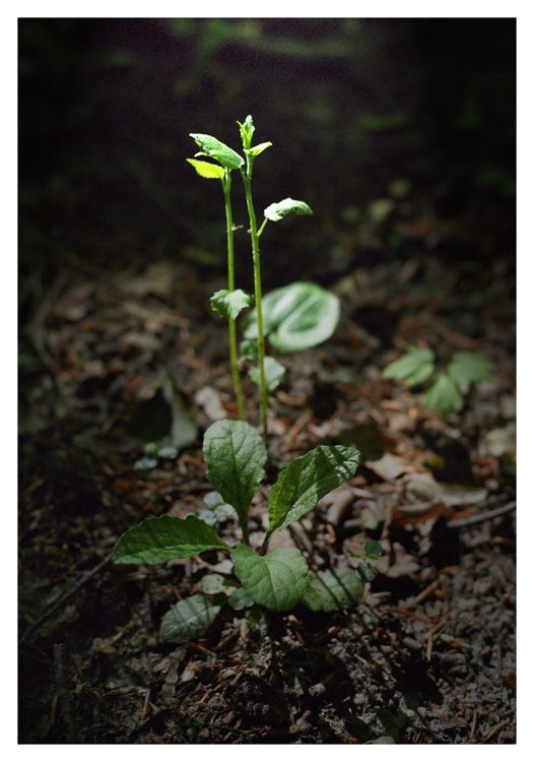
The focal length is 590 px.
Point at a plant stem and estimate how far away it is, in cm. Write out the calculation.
Location: (257, 284)
Edge pixels: (247, 154), (265, 437)
Apparent size = sqrt((265 - 247)^2 + (437 - 154)^2) = 284 px
Real size: about 13.2 cm
Depth = focal length * real size / apparent size = 590 * 13.2 / 284 = 27.4 cm
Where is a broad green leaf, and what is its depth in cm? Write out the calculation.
Location: (165, 541)
Edge pixels: (114, 548), (216, 533)
Apparent size = sqrt((216 - 114)^2 + (548 - 533)^2) = 103 px
Real size: about 4.8 cm
Depth = focal length * real size / apparent size = 590 * 4.8 / 103 = 27.5 cm
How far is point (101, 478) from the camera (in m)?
0.35
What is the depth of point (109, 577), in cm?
30.6
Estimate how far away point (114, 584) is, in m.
0.30
